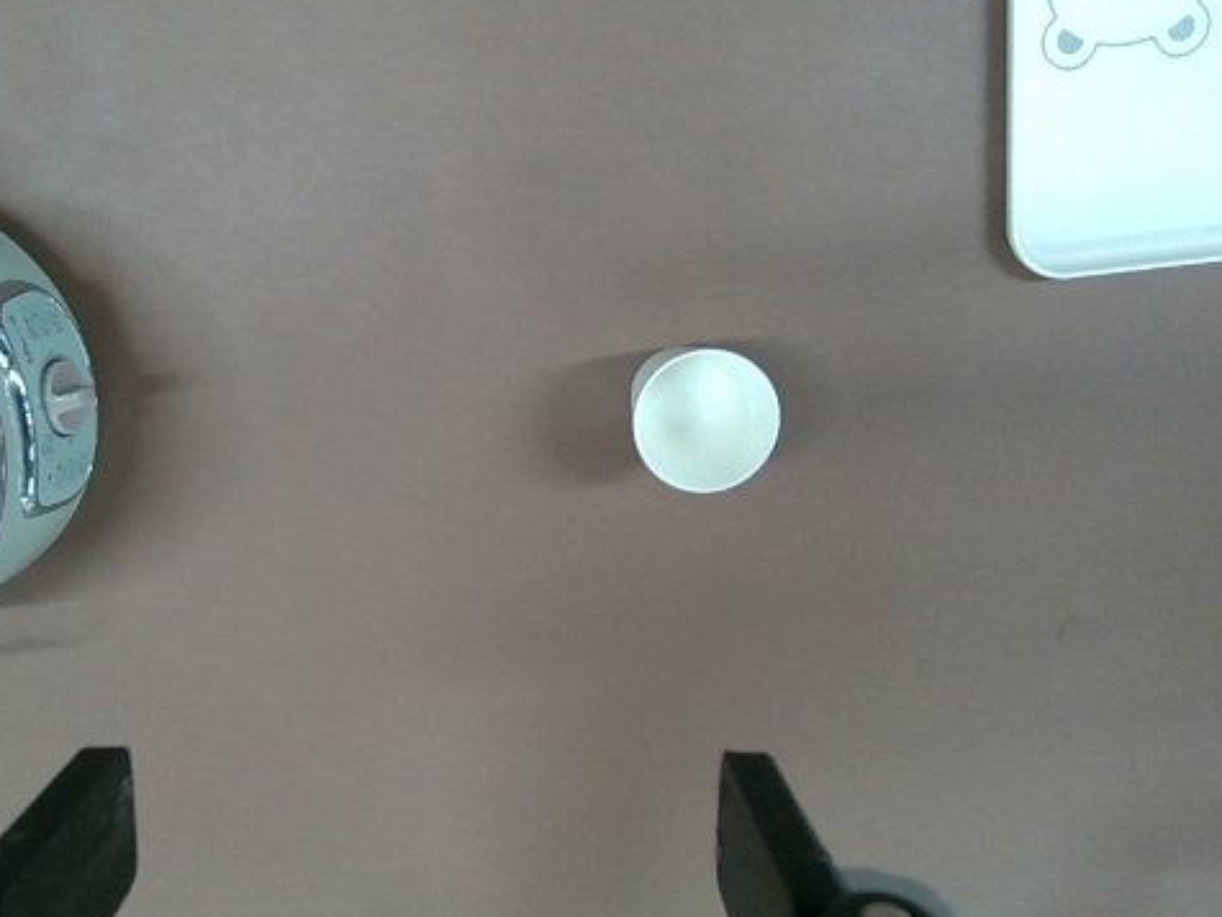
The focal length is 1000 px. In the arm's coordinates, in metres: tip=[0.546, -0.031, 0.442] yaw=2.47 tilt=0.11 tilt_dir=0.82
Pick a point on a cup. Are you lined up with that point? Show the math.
Cup: at (704, 407)
Spot straight below the gripper: (477, 390)
Gap right in the picture ~ 0.122 m
Gap up in the picture ~ 0.001 m
Picture right, in the arm's axes = (cos(yaw), sin(yaw)) = (cos(2.47), sin(2.47)) = (-0.783, 0.622)
Picture up, in the arm's axes = (-sin(yaw), cos(yaw)) = (-0.622, -0.783)
Move = gap right * picture right + gap up * picture up = 0.122 * (-0.783, 0.622) + 0.001 * (-0.622, -0.783) = (-0.096, 0.075) m
New position = tip + move = (0.546, -0.031) + (-0.096, 0.075) = (0.450, 0.044) m
Distance to move = sqrt((-0.096)**2 + 0.075**2) = 0.122 m
Lined up (within 0.02 m)? 0.122 >= 0.02, so no
